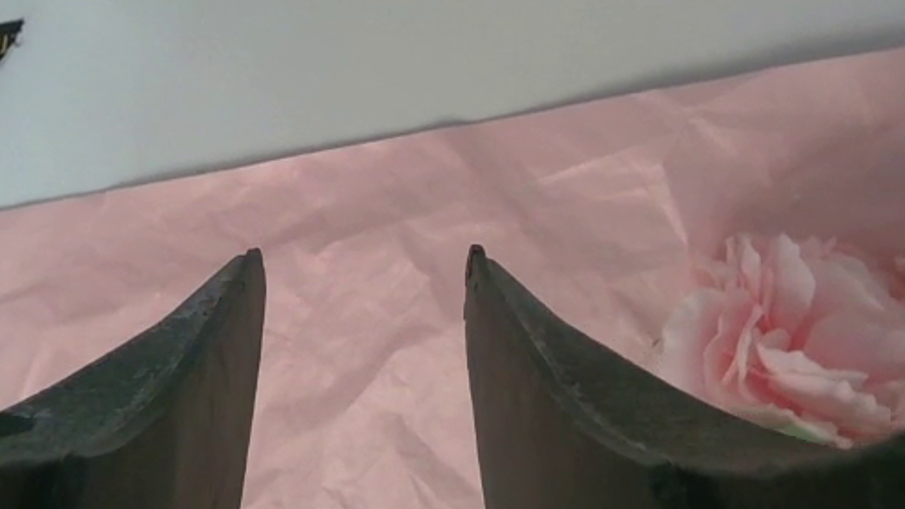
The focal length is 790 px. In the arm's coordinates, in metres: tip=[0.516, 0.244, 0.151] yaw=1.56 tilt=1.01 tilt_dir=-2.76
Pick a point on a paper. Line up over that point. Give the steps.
Paper: pixel (862, 148)
Where the gripper would land: (578, 233)
Error right in the picture ~ 0.083 m
Error up in the picture ~ 0.026 m
Picture right, in the arm's axes = (cos(yaw), sin(yaw)) = (cos(1.56), sin(1.56)) = (0.011, 1.000)
Picture up, in the arm's axes = (-sin(yaw), cos(yaw)) = (-1.000, 0.011)
Move = error right * picture right + error up * picture up = 0.083 * (0.011, 1.000) + 0.026 * (-1.000, 0.011) = (-0.025, 0.083) m
Target = tip + move = (0.516, 0.244) + (-0.025, 0.083) = (0.491, 0.327) m
Length of the move = sqrt((-0.025)**2 + 0.083**2) = 0.087 m
Lined up to begin with (within 0.02 m)? 0.087 >= 0.02, so no
